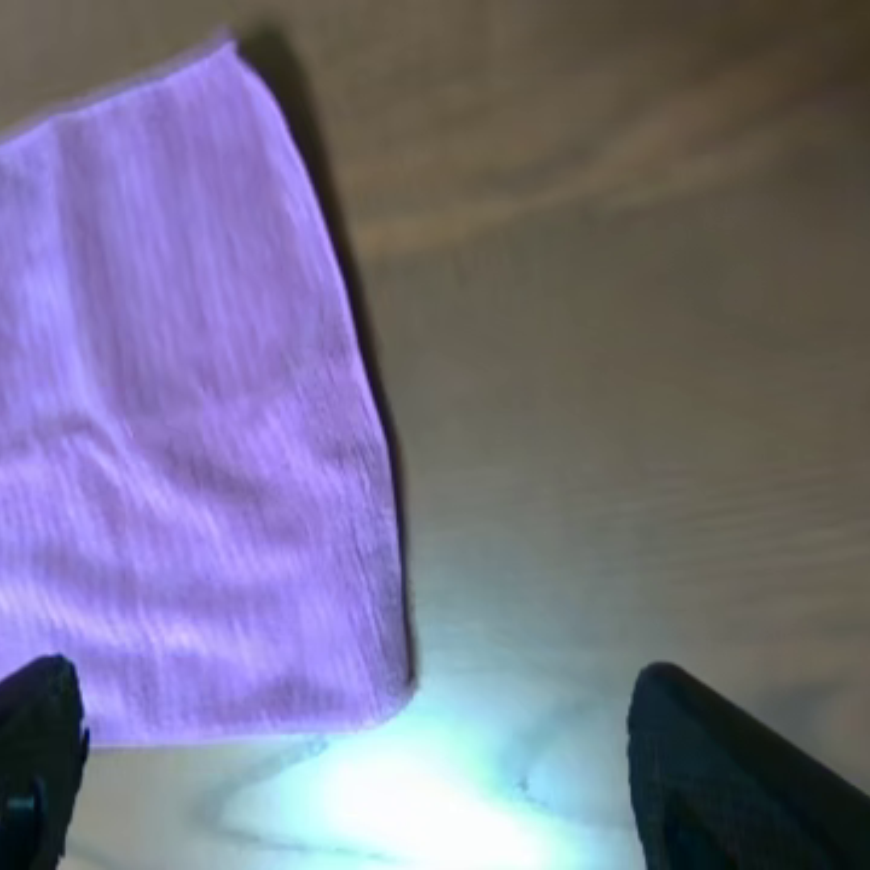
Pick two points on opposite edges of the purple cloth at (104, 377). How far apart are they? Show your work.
Physical span ~ 29.9 cm
Edges: (75, 106), (144, 743)
Span in the image = sqrt((144 - 75)**2 + (743 - 106)**2) = 641 px
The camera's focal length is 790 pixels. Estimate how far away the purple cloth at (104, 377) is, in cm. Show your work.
Depth = focal length * physical span / span in the image = 790 * 29.9 / 641 = 36.9 cm
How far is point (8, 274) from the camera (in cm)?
38.4
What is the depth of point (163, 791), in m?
0.356
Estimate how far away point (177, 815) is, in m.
0.354
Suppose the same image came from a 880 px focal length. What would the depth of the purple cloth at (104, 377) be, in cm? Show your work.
Depth = focal length * physical span / span in the image = 880 * 29.9 / 641 = 41.0 cm
